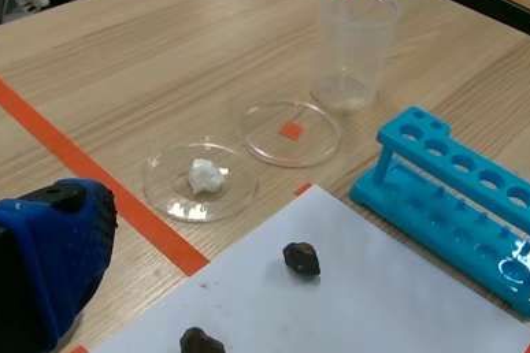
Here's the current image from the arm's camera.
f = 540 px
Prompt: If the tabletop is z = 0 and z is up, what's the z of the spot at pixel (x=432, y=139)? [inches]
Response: 2.9

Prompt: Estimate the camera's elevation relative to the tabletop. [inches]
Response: 12.1

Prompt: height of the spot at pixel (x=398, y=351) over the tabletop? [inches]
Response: 0.0

